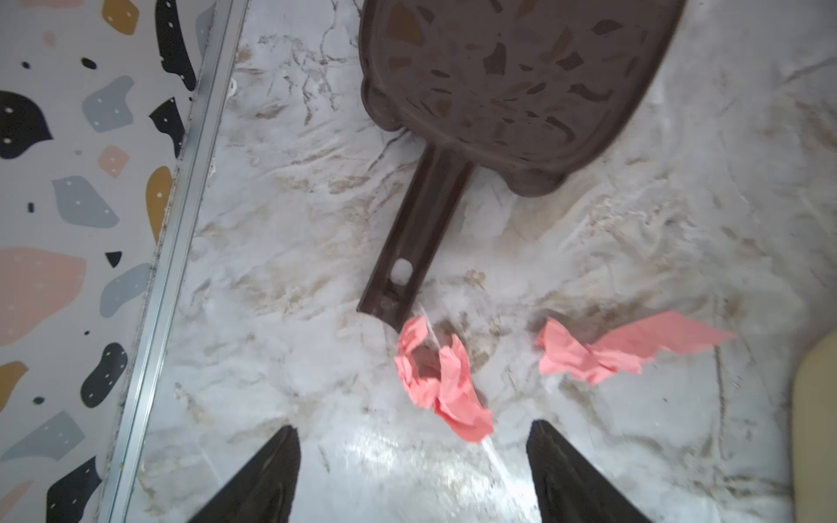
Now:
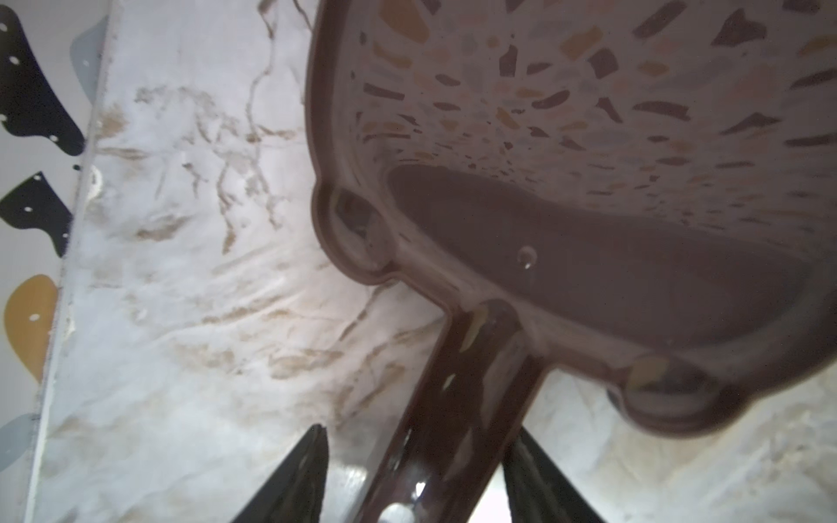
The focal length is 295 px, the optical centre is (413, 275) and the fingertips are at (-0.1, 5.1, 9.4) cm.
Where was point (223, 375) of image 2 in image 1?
[302, 193]
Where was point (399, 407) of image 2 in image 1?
[400, 206]
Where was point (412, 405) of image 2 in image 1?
[405, 200]
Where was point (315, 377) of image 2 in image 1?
[354, 192]
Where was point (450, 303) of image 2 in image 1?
[425, 138]
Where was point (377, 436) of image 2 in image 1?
[387, 222]
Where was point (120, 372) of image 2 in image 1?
[241, 195]
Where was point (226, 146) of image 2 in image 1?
[308, 66]
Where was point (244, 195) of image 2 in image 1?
[317, 93]
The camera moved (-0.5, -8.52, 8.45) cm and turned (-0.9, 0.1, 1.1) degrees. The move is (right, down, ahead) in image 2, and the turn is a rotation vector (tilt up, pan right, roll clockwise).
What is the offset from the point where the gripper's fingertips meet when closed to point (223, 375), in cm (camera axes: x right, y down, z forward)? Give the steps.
In image 1: (302, 193)
Lens distortion: small, but non-square pixels can throw off triangulation
Estimated depth ≈ 10.6 cm
Right of the camera ≈ -6.8 cm
Down from the camera ≈ 3.3 cm
From the fingertips = (right, down, depth) − fingertips = (-6.8, 3.3, 10.6) − (-0.1, 5.1, 9.4) = (-6.7, -1.8, 1.2) cm
Between the fingers? no
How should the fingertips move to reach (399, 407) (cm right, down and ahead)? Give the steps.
In image 1: (400, 206)
Lens distortion: small, but non-square pixels can throw off triangulation
Estimated depth ≈ 9.9 cm
Right of the camera ≈ -0.4 cm
Down from the camera ≈ 4.1 cm
From the fingertips = (right, down, depth) − fingertips = (-0.4, 4.1, 9.9) − (-0.1, 5.1, 9.4) = (-0.3, -1.0, 0.5) cm
Between the fingers? maybe
